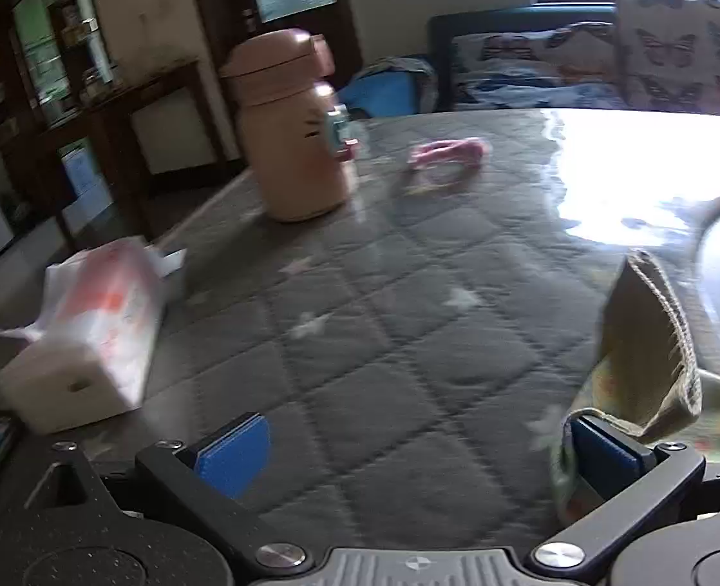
camera depth of the surface at (590, 224) - 29.0 cm
camera depth of the surface at (131, 218) - 280.1 cm
camera depth of the surface at (423, 288) - 27.6 cm
camera depth of the surface at (131, 205) - 281.1 cm
camera depth of the surface at (282, 224) - 40.0 cm
camera depth of the surface at (283, 126) - 35.4 cm
the surface at (368, 69) depth (from camera) - 160.3 cm
spatial distance the surface at (131, 205) to the surface at (590, 224) - 305.0 cm
